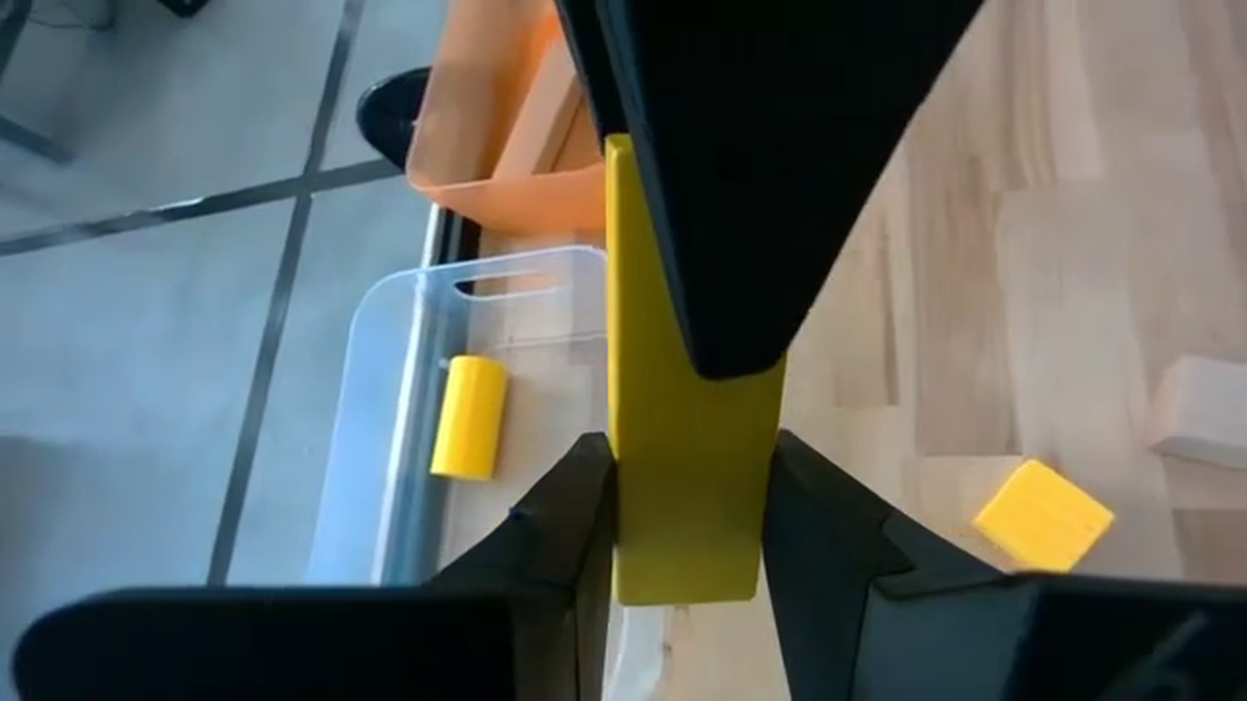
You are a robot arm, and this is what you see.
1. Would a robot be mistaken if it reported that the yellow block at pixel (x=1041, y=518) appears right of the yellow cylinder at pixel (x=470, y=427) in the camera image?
no
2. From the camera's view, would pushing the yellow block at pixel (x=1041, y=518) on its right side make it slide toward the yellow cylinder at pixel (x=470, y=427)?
yes
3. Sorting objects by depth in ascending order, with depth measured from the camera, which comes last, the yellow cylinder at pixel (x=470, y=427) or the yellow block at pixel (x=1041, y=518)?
the yellow cylinder
